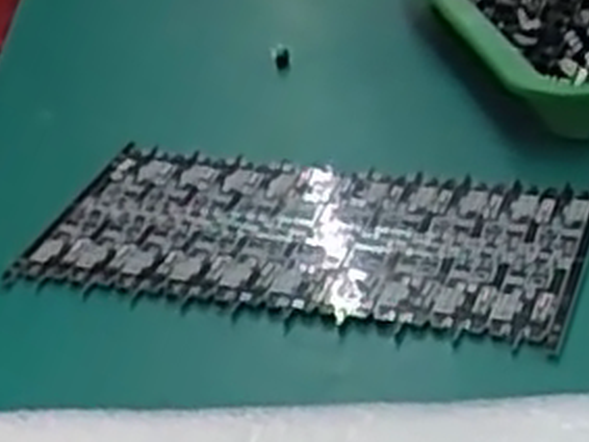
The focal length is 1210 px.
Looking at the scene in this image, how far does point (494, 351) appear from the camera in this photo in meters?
0.31

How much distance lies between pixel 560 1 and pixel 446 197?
0.13 m

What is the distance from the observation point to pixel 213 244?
1.194ft

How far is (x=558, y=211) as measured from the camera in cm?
35.4

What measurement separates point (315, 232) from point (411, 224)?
1.14 inches

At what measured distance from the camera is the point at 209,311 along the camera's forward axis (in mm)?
340

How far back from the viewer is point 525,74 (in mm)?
387

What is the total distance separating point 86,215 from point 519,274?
14.0 centimetres

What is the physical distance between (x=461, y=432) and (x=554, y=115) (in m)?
0.15

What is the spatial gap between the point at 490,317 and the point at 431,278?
0.02 metres

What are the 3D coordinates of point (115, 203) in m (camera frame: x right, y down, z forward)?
(-0.057, -0.005, 0.390)

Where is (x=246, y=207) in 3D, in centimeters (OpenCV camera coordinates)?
(-1.5, -0.4, 38.0)

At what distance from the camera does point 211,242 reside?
0.36m

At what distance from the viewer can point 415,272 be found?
0.34 metres

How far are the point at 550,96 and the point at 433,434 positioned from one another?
0.497ft

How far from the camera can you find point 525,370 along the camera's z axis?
30.2 centimetres

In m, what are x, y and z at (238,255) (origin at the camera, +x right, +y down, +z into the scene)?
(-0.016, 0.010, 0.356)

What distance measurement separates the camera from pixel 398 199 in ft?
1.23
